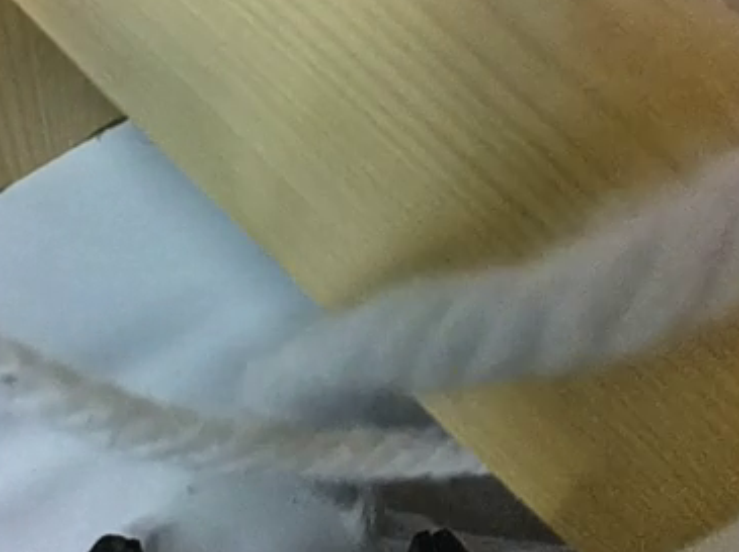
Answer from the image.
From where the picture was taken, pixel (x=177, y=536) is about 0.10 m away.
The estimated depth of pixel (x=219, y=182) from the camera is 0.08 m.
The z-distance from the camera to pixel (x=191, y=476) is 0.11 m.
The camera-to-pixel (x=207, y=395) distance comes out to 0.12 m.
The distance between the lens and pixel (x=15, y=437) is 0.10 m.
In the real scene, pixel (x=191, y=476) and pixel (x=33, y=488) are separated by 0.03 m, point to point.
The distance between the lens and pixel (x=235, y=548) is 0.10 m.
